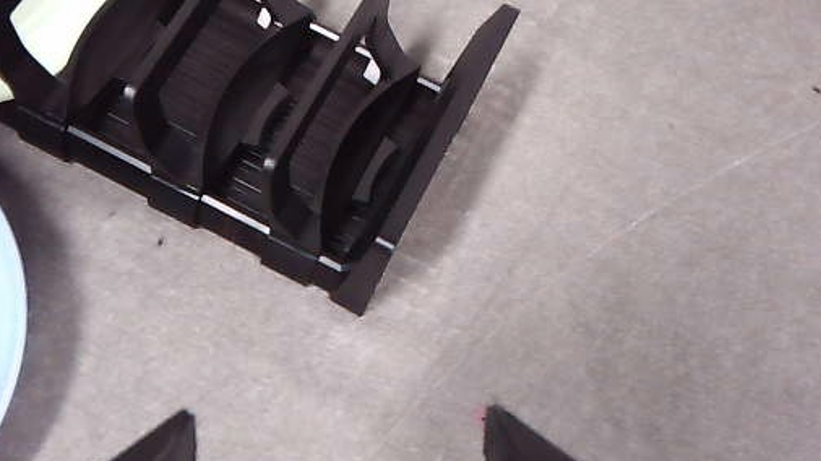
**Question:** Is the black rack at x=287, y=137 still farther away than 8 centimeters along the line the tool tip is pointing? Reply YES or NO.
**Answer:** YES.

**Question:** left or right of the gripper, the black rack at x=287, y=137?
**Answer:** Left.

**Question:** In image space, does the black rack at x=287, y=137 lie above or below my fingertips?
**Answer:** Above.

